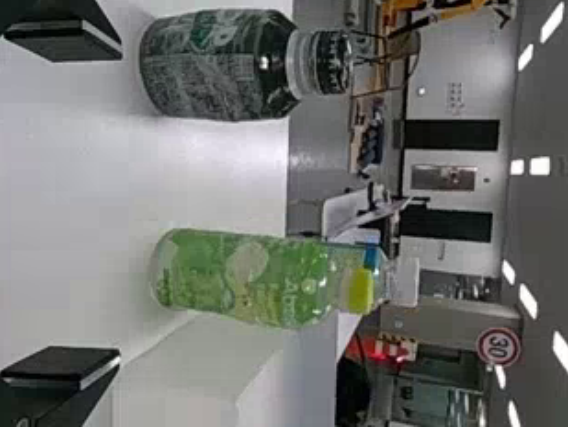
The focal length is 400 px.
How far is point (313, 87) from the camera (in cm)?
24.1
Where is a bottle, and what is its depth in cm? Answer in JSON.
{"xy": [232, 67], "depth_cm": 23.3}
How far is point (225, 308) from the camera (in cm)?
27.0
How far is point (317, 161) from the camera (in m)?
3.82
